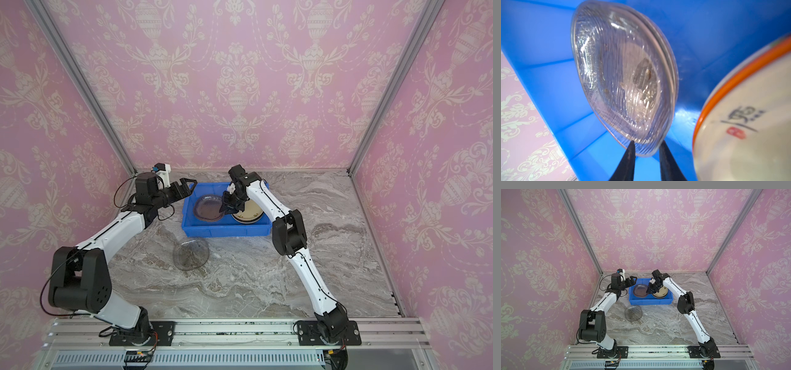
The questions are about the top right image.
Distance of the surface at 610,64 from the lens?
Approx. 11.5 cm.
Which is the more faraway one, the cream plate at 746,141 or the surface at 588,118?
The surface at 588,118.
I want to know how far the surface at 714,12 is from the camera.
Approx. 6.6 cm.
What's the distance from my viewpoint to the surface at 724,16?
Approx. 6.4 cm.
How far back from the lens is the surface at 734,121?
Approx. 5.3 cm.
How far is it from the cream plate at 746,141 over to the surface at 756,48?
Approx. 5.1 cm.
